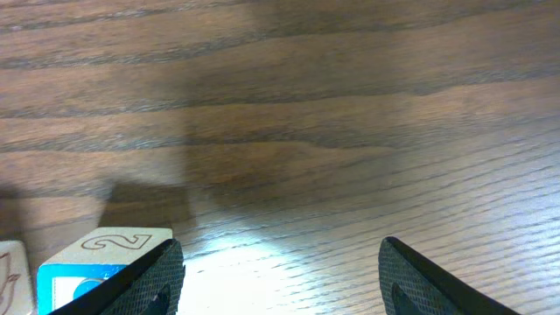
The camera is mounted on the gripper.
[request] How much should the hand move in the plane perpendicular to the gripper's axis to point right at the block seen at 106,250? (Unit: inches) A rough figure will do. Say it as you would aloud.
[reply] Left: two inches, up: zero inches
